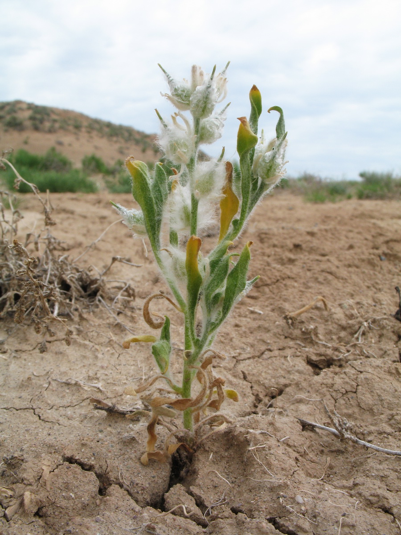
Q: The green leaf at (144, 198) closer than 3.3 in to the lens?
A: no
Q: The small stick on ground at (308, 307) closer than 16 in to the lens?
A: yes
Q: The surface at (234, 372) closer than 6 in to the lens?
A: no
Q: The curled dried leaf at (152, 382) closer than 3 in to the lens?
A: no
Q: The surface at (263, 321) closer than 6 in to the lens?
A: no
